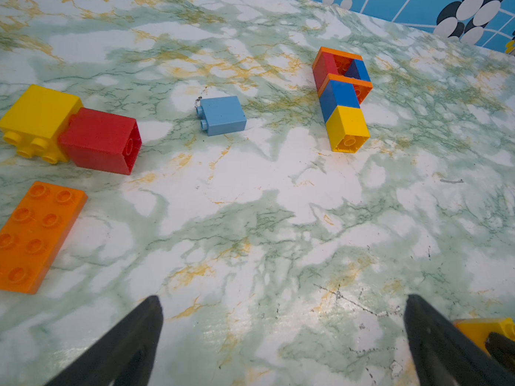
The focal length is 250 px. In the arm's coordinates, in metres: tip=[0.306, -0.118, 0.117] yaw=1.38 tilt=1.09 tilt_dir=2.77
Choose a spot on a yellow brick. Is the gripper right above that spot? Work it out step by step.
Yellow brick: at (33, 123)
Where the gripper would land: (231, 325)
Error right in the image ≈ -0.156 m
Error up in the image ≈ 0.111 m
Image right, in the arm's axes = (cos(yaw), sin(yaw)) = (cos(1.38), sin(1.38)) = (0.190, 0.982)
Image up, in the arm's axes = (-sin(yaw), cos(yaw)) = (-0.982, 0.190)
Move = error right × image right + error up × image up = -0.156 × (0.190, 0.982) + 0.111 × (-0.982, 0.190) = (-0.139, -0.132) m
New position = tip + move = (0.306, -0.118) + (-0.139, -0.132) = (0.167, -0.250) m
Length of the move = √((-0.139)² + (-0.132)²) = 0.192 m
Lined up (within 0.02 m)? 0.192 ≥ 0.02, so no
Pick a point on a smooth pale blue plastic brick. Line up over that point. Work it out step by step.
Smooth pale blue plastic brick: at (220, 114)
Where the gripper would land: (231, 325)
Error right in the image ≈ -0.031 m
Error up in the image ≈ 0.169 m
Image right, in the arm's axes = (cos(yaw), sin(yaw)) = (cos(1.38), sin(1.38)) = (0.190, 0.982)
Image up, in the arm's axes = (-sin(yaw), cos(yaw)) = (-0.982, 0.190)
Move = error right × image right + error up × image up = -0.031 × (0.190, 0.982) + 0.169 × (-0.982, 0.190) = (-0.172, 0.002) m
New position = tip + move = (0.306, -0.118) + (-0.172, 0.002) = (0.134, -0.116) m
Length of the move = √((-0.172)² + 0.002²) = 0.172 m
Already lined up (within 0.02 m)? 0.172 ≥ 0.02, so no
